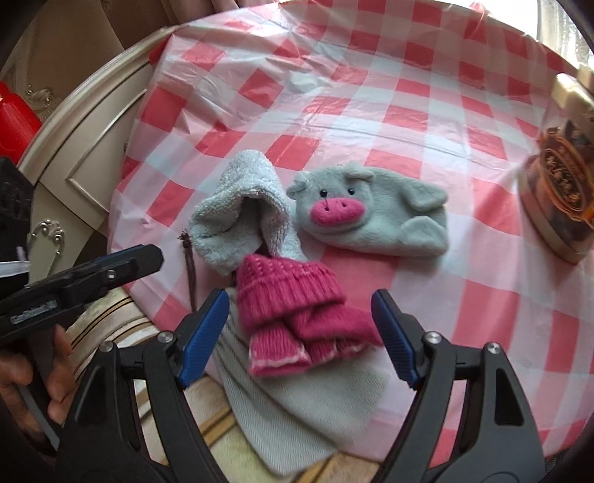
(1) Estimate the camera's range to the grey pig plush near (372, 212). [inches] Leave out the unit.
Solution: 6
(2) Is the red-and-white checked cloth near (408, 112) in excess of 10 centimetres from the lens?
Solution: Yes.
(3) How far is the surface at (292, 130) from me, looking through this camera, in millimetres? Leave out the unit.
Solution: 267
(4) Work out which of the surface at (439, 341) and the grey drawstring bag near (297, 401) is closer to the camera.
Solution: surface at (439, 341)
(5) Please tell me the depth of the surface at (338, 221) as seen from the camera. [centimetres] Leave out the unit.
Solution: 16
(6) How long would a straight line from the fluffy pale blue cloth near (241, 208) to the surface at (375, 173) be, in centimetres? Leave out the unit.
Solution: 11
